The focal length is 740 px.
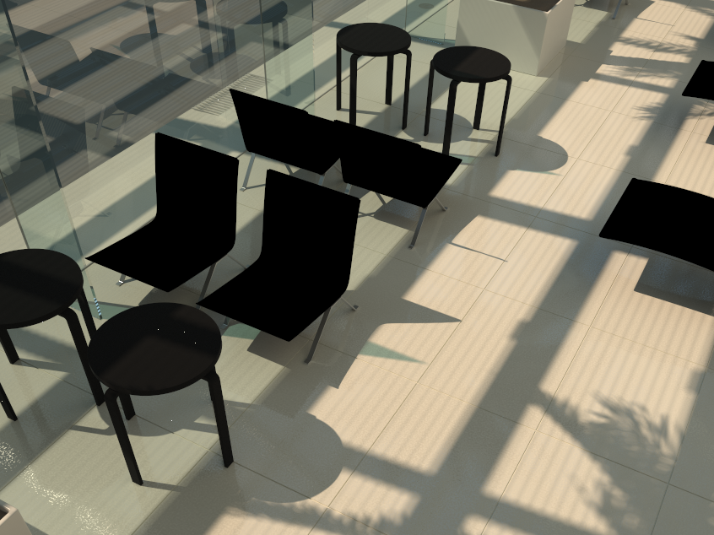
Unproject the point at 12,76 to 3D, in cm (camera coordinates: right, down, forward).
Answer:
(-183, -99, 423)

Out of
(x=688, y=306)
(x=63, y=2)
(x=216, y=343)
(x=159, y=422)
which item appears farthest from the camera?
(x=688, y=306)

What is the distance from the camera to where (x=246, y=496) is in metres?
3.99

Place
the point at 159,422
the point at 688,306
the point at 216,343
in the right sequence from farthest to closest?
the point at 688,306, the point at 159,422, the point at 216,343

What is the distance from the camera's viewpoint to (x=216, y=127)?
21.7 ft

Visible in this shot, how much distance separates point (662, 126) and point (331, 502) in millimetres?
5616

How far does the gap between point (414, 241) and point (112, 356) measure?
2.84 metres

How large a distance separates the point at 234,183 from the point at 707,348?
11.4 ft

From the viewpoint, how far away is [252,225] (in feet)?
20.1

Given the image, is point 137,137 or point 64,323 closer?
point 64,323

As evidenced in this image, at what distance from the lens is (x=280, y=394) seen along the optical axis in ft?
15.2

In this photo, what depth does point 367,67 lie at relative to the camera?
8.62 m

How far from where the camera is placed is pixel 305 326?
468 cm

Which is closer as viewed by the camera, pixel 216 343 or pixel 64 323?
pixel 216 343

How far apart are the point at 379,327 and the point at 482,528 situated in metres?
1.74

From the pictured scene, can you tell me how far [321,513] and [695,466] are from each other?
2256mm

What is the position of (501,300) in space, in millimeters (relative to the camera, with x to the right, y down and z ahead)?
(1064, 245, 5439)

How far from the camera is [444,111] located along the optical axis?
308 inches

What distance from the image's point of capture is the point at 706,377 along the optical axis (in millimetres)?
4830

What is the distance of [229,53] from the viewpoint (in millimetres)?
6505

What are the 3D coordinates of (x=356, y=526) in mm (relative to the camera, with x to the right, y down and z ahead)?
(-5, 1399, 3843)

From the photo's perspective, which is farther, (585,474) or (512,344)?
(512,344)

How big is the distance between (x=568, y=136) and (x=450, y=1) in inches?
142
